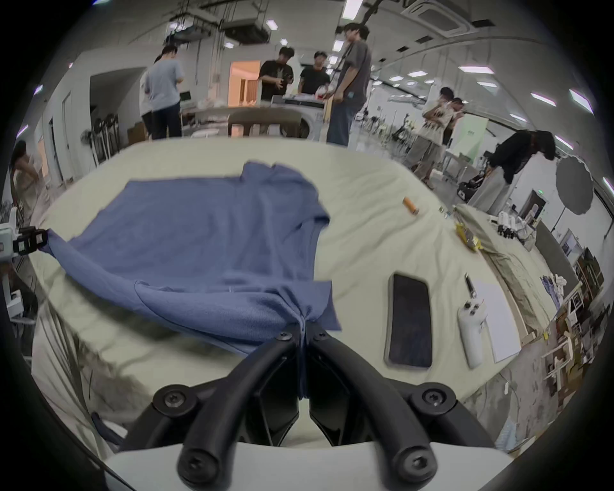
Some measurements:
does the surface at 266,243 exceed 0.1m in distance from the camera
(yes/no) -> Yes.
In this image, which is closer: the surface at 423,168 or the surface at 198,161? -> The surface at 198,161.
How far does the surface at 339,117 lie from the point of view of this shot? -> About 1.555m.
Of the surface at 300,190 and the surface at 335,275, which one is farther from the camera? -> The surface at 300,190.
